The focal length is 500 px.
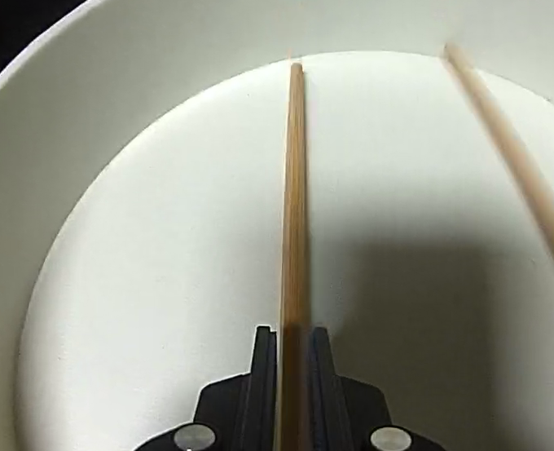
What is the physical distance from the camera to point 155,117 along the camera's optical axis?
0.586ft

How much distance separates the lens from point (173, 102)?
180 millimetres

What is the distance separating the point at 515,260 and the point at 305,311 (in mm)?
76

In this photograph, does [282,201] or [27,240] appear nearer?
[27,240]

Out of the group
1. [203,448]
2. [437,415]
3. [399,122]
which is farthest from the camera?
[399,122]

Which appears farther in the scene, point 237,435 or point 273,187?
point 273,187

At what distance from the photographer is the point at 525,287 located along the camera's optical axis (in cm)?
15.7

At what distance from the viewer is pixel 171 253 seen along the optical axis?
160 mm

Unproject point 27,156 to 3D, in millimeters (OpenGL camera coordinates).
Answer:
(-75, 20, -136)

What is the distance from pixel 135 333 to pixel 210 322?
0.02 meters

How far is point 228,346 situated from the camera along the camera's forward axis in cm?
14.7

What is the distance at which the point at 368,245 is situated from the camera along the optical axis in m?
0.16

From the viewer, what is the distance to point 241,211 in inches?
6.55

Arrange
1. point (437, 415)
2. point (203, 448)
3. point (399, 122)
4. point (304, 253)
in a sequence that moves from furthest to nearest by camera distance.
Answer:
1. point (399, 122)
2. point (304, 253)
3. point (437, 415)
4. point (203, 448)

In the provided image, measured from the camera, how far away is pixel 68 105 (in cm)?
14.3

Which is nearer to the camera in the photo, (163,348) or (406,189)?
(163,348)

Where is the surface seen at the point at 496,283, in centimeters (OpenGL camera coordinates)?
(7.4, -2.0, -15.7)

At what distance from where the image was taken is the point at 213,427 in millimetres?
82

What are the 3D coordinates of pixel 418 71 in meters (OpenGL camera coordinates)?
(0.058, 0.064, -0.194)

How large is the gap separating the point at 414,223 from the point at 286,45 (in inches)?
3.31

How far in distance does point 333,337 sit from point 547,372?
0.07 m

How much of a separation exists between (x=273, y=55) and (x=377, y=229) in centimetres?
8.0
